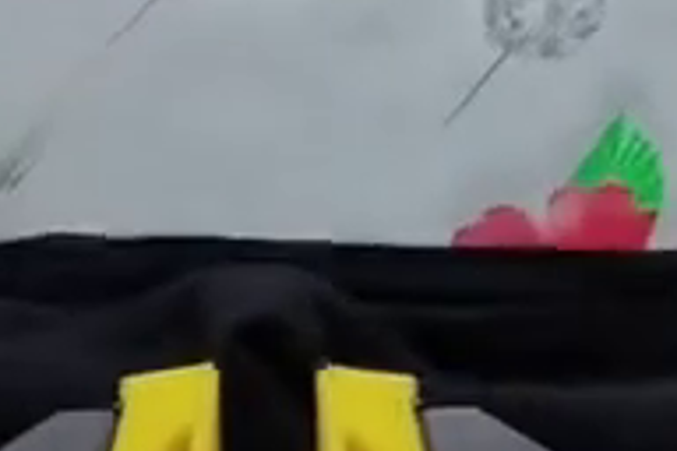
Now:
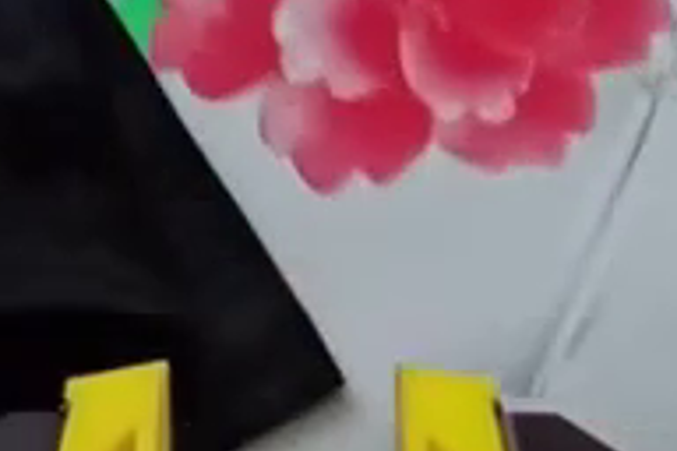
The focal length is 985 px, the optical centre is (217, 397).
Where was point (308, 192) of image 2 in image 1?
out of view
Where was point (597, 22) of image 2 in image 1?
out of view
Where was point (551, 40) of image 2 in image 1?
out of view
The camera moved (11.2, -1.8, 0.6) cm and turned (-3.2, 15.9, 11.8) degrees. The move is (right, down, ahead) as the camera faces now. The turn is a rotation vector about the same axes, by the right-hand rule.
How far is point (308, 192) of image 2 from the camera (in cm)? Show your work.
Match in image 1: out of view, so can't triangulate
Estimated depth ≈ 25.0 cm
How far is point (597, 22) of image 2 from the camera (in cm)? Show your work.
Match in image 1: out of view, so can't triangulate
Estimated depth ≈ 24.7 cm
